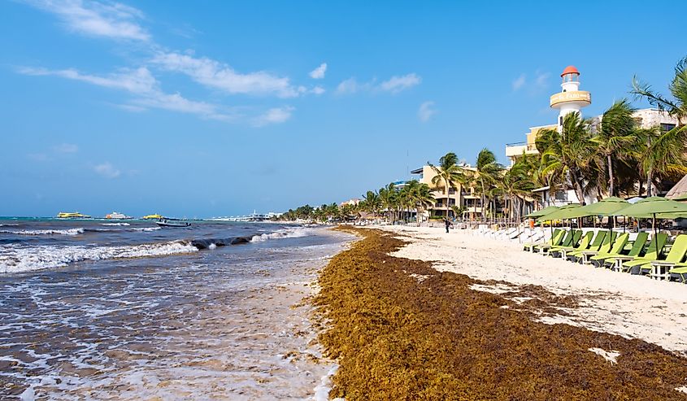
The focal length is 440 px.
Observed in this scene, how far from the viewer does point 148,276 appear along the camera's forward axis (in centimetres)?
1373

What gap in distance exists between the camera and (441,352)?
489cm

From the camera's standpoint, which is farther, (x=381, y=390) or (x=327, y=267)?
(x=327, y=267)

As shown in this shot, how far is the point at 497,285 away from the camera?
9.74 metres

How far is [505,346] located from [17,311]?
882 centimetres

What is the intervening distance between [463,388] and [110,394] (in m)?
3.46

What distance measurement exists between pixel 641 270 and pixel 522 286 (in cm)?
463

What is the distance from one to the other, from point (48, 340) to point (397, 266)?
9.33 metres

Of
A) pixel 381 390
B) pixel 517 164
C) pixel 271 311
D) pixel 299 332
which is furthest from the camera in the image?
pixel 517 164

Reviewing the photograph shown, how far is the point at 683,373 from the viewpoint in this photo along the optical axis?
4160 millimetres

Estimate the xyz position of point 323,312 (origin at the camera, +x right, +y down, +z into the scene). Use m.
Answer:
(-0.35, 2.02, 7.98)

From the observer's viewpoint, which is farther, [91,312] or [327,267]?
[327,267]

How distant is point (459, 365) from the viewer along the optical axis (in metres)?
4.47

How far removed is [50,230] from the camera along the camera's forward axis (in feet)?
161

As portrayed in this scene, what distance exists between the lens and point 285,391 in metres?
4.46

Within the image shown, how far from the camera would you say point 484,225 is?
1631 inches

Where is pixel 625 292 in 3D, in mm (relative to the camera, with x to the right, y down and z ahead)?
(5575, 1816, 8758)

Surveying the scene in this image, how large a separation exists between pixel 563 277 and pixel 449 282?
3.36 meters

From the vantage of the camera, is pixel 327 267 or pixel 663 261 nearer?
pixel 663 261

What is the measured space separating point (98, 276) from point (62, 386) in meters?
10.1

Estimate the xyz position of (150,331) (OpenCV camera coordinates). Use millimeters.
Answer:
(-3029, 2049, 6938)

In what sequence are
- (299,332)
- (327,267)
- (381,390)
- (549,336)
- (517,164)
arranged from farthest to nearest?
(517,164) → (327,267) → (299,332) → (549,336) → (381,390)

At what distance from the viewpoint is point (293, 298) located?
9.35 metres
